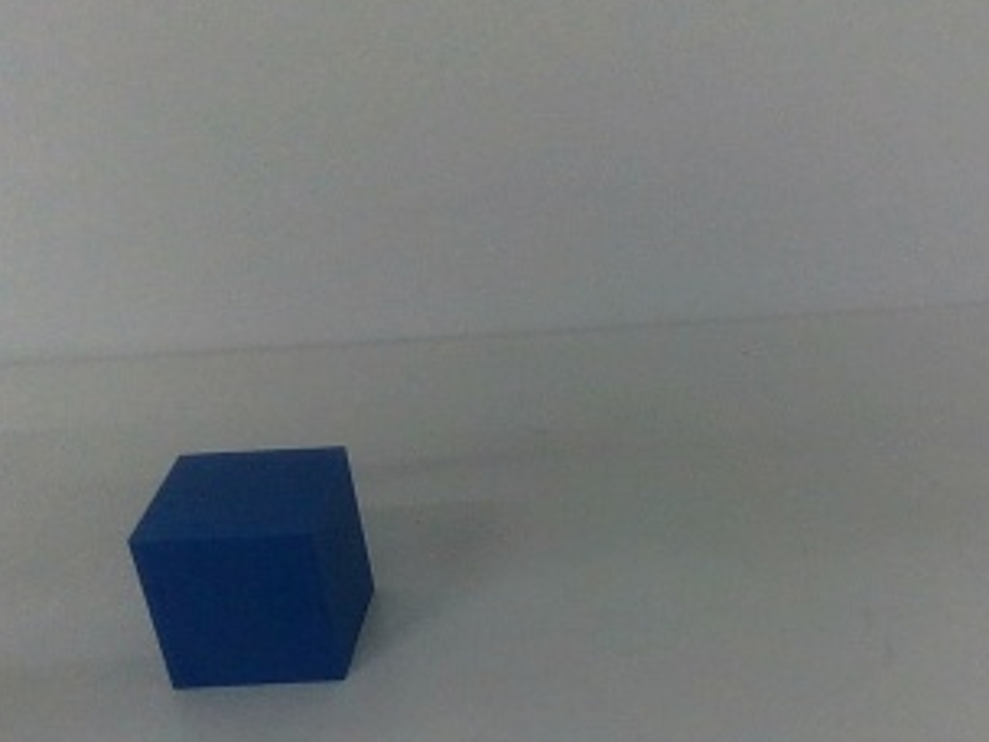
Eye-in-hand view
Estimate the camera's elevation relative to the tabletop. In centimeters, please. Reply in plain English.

It's 24.3 cm up.

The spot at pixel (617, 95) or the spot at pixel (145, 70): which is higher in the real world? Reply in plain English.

It's the spot at pixel (145, 70).

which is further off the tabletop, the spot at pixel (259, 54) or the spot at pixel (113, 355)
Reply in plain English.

It's the spot at pixel (259, 54).

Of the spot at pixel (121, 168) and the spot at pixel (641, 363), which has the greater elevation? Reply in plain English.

The spot at pixel (121, 168) is higher.

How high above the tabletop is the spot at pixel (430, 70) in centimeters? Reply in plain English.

It's 11.4 cm up.

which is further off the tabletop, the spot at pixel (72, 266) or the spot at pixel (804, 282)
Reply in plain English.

It's the spot at pixel (72, 266).

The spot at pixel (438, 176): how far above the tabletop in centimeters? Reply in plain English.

Its height is 7.3 cm.

